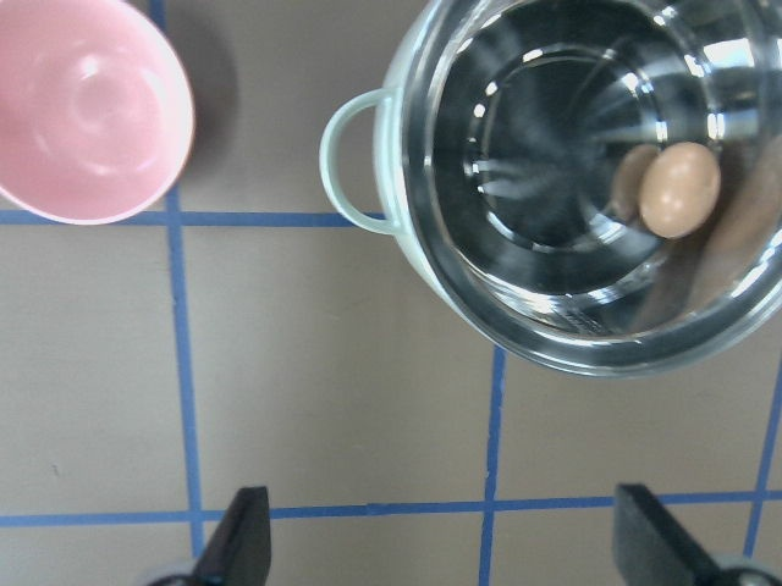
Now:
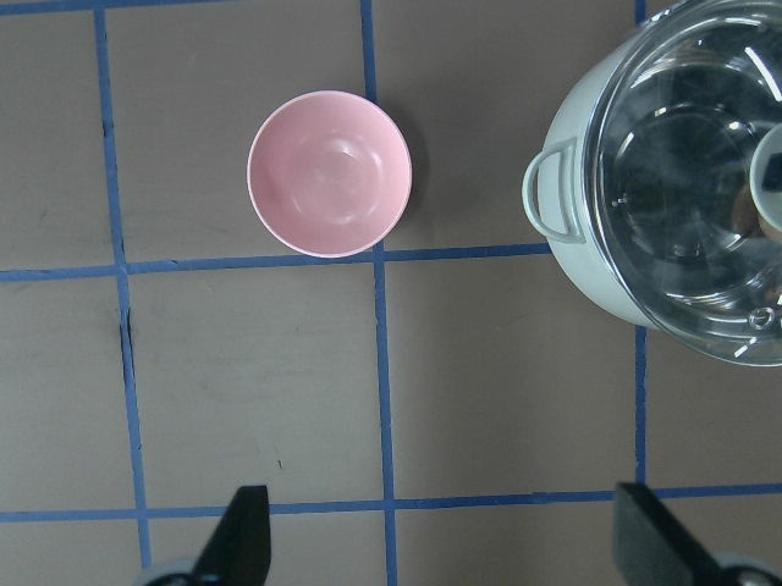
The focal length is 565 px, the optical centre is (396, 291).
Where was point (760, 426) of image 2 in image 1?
[626, 435]
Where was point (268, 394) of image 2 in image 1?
[35, 387]
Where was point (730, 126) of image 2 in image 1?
[622, 80]
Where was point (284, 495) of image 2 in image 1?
[63, 504]
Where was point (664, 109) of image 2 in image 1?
[537, 52]
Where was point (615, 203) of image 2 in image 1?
[470, 171]
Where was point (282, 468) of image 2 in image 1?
[60, 474]
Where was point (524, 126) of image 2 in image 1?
[368, 58]
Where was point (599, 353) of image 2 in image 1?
[450, 349]
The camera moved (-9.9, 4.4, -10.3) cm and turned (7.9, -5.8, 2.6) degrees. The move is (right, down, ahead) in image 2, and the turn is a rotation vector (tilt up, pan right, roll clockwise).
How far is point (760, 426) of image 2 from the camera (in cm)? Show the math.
In image 1: (626, 435)
Lens distortion: small
With the camera's turn undone = (626, 435) rotated by (-7.9, 5.8, -2.6) degrees = (718, 518)
Parallax in y = 518 − 426 = 92 px
Pixels from centre = 518 − 291 = 227 px
Depth = (focal length × move down − pixels from centre × move ahead) / parallax = (565 × 4.4 − 227 × (-10.3)) / 92 = (2486 − (-2338.1)) / 92 = 4824.1 / 92 = 52.4 cm
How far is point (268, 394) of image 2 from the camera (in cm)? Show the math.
In image 1: (35, 387)
Lens distortion: small
With the camera's turn undone = (35, 387) rotated by (-7.9, 5.8, -2.6) degrees = (107, 477)
Parallax in x = 107 − 268 = -161 px
Pixels from centre = 107 − 396 = -289 px
Depth = (focal length × move right − pixels from centre × move ahead) / parallax = (565 × (-9.9) − (-289) × (-10.3)) / (-161) = (-5593.5 − 2976.7) / (-161) = -8570.2 / (-161) = 53.2 cm
